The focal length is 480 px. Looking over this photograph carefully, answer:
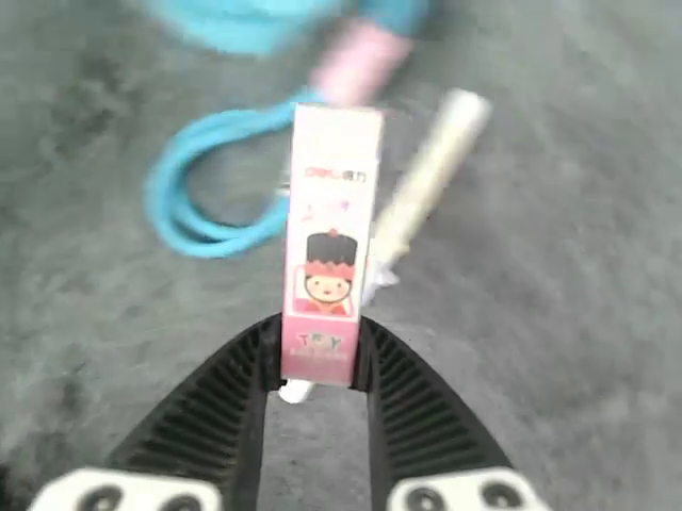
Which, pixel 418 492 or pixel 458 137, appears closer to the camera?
pixel 418 492

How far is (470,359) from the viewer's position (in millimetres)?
209

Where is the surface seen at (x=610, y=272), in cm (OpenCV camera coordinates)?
(11.1, 0.7, 20.7)

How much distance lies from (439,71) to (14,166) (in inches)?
6.37

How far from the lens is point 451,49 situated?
18.2 cm

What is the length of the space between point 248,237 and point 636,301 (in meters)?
0.169

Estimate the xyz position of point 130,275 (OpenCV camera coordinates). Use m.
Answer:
(-0.087, 0.008, 0.189)

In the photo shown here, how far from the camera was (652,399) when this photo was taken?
0.724 ft

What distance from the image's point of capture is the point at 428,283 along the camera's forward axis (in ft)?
0.657

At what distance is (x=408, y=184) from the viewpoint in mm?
183

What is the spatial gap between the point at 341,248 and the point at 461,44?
11.6 cm

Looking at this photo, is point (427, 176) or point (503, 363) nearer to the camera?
point (427, 176)

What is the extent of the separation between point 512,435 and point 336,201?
0.543ft

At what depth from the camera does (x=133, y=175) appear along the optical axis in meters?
0.181

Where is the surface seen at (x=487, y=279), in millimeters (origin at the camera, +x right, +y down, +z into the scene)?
(57, 10, 202)

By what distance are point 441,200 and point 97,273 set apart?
0.138m

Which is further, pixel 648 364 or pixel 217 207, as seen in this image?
pixel 648 364

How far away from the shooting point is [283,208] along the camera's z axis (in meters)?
0.185

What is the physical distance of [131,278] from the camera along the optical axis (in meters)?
0.189

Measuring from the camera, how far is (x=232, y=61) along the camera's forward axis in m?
0.176

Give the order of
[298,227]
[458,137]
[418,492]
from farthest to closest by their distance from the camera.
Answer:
1. [458,137]
2. [298,227]
3. [418,492]

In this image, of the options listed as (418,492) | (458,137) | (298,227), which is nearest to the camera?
(418,492)
